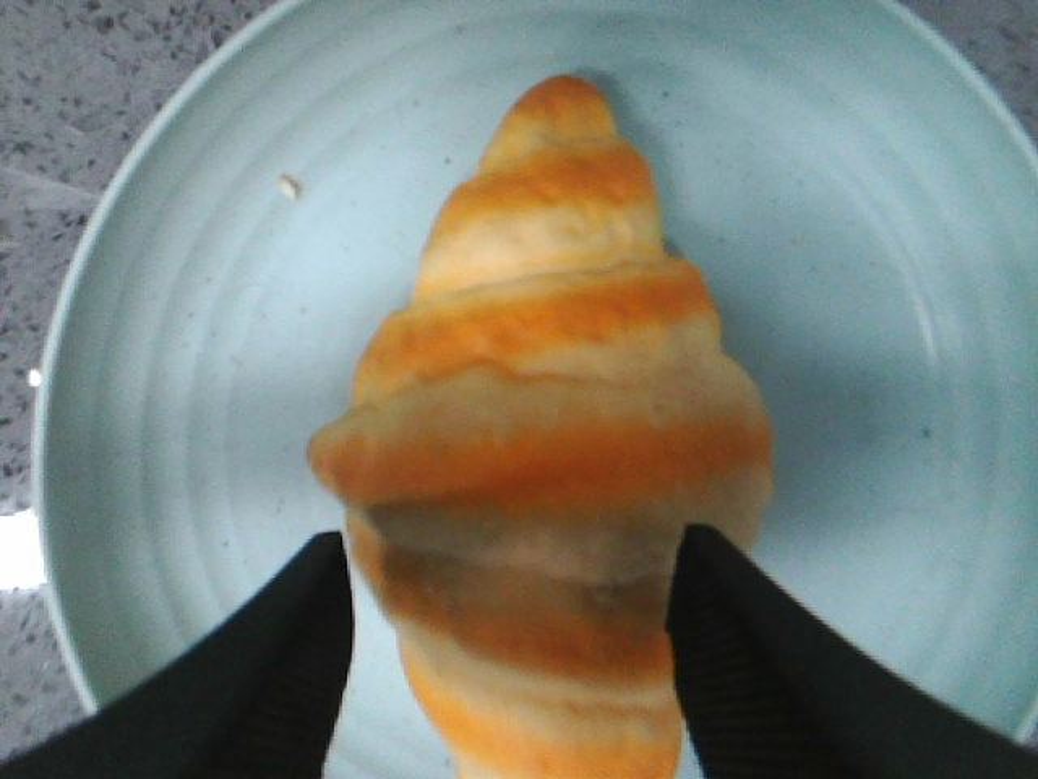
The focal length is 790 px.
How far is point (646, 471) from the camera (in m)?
0.127
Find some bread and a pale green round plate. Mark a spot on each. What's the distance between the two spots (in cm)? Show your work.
Bread: pixel (553, 413), depth: about 12.4 cm
Pale green round plate: pixel (849, 182), depth: about 17.2 cm
Gap in the image plane: about 8.1 cm
Depth gap = 17.2 - 12.4 = 4.8 cm
Total distance = sqrt(gap in the image plane^2 + depth gap^2) = sqrt(8.1^2 + 4.8^2) = 9.4 cm
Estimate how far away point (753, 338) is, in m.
0.176
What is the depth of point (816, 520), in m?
0.181
